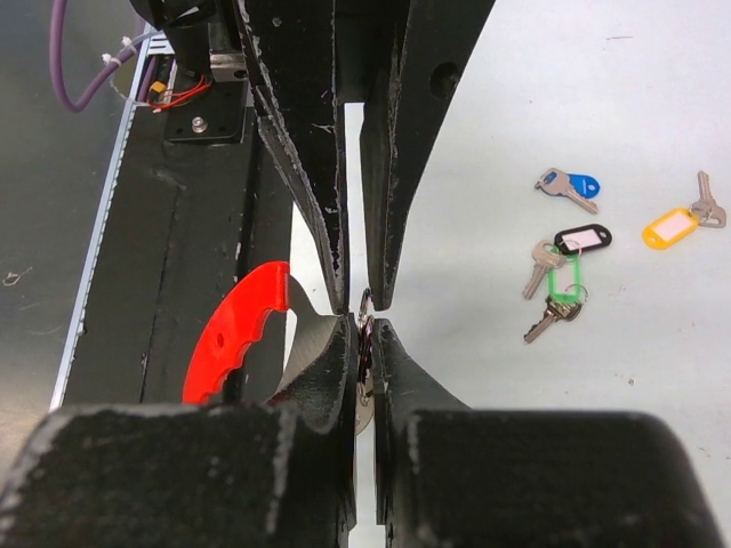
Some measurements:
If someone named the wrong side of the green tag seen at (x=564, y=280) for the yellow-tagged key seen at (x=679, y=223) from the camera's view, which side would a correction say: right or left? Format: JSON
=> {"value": "right"}
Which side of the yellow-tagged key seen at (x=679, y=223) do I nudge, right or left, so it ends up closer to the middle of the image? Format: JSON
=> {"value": "right"}
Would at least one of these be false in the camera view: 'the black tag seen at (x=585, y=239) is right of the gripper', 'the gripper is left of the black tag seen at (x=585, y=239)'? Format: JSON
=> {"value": "no"}
